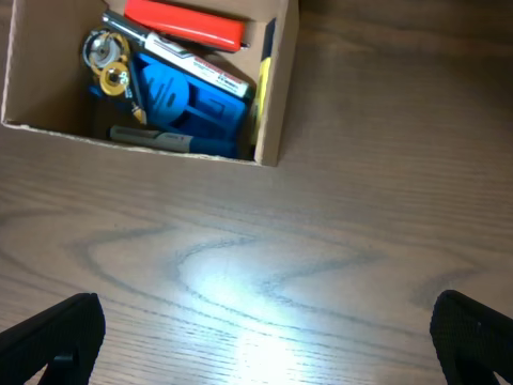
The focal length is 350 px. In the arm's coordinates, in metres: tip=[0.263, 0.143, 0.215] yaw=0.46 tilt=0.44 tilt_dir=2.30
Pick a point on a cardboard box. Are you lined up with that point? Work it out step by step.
Cardboard box: at (48, 103)
Spot straight below the gripper: (297, 227)
Error right in the picture ≈ -0.199 m
Error up in the picture ≈ 0.104 m
Picture right, in the arm's axes = (cos(yaw), sin(yaw)) = (cos(0.46), sin(0.46)) = (0.896, 0.444)
Picture up, in the arm's axes = (-sin(yaw), cos(yaw)) = (-0.444, 0.896)
Move = error right · picture right + error up · picture up = -0.199 · (0.896, 0.444) + 0.104 · (-0.444, 0.896) = (-0.224, 0.005) m
Goal = tip + move = (0.263, 0.143) + (-0.224, 0.005) = (0.039, 0.148) m
Length of the move = √((-0.224)² + 0.005²) = 0.224 m
Lined up (within 0.02 m)? 0.224 ≥ 0.02, so no
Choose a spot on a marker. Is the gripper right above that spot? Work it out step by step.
Marker: at (167, 49)
Spot straight below the gripper: (297, 227)
Error right in the picture ≈ -0.108 m
Error up in the picture ≈ 0.152 m
Picture right, in the arm's axes = (cos(yaw), sin(yaw)) = (cos(0.46), sin(0.46)) = (0.896, 0.444)
Picture up, in the arm's axes = (-sin(yaw), cos(yaw)) = (-0.444, 0.896)
Move = error right · picture right + error up · picture up = -0.108 · (0.896, 0.444) + 0.152 · (-0.444, 0.896) = (-0.164, 0.088) m
Goal = tip + move = (0.263, 0.143) + (-0.164, 0.088) = (0.099, 0.231) m
Length of the move = √((-0.164)² + 0.088²) = 0.186 m
Lined up (within 0.02 m)? 0.186 ≥ 0.02, so no
